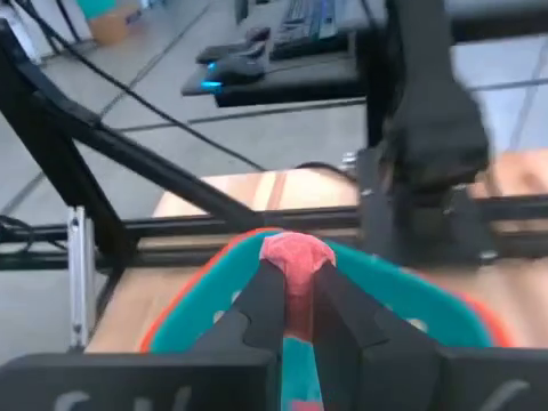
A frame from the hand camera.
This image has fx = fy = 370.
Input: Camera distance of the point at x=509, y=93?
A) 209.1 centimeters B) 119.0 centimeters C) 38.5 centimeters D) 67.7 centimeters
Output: A)
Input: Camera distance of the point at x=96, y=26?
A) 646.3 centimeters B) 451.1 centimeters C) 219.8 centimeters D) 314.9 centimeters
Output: B)
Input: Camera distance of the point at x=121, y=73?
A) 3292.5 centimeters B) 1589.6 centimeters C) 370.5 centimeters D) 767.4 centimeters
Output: C)
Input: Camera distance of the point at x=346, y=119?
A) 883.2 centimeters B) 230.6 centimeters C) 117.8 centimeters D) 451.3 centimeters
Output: B)
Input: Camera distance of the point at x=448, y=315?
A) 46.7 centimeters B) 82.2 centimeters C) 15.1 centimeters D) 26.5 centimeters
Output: D)
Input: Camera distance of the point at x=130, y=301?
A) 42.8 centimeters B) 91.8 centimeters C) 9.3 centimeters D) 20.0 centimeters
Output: A)
